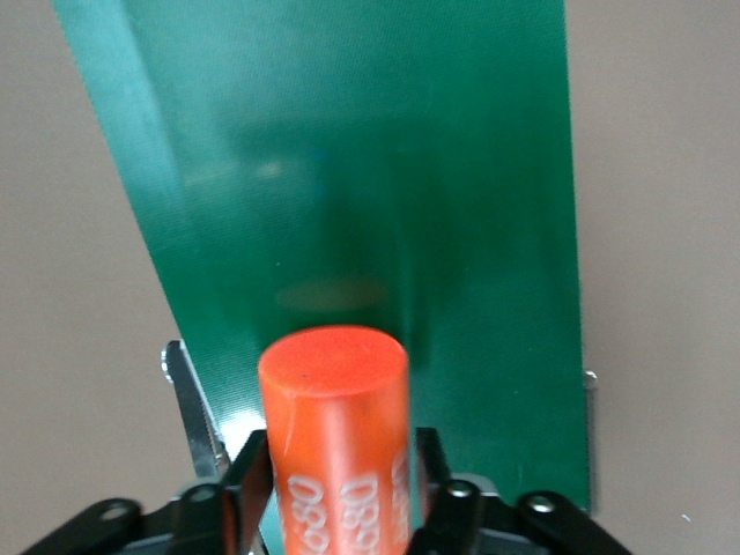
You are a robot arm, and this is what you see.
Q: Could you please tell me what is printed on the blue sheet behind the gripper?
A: The sheet is actually green, and no printing is visible on it.
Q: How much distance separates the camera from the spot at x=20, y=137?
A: About 0.201 metres from the camera.
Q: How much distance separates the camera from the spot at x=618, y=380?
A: I'd say 0.266 metres.
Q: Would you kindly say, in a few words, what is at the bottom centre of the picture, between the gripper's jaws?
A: An orange cylinder with pale lettering
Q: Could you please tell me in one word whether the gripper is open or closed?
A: Open
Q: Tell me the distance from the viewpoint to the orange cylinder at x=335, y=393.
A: Its depth is about 0.121 metres.
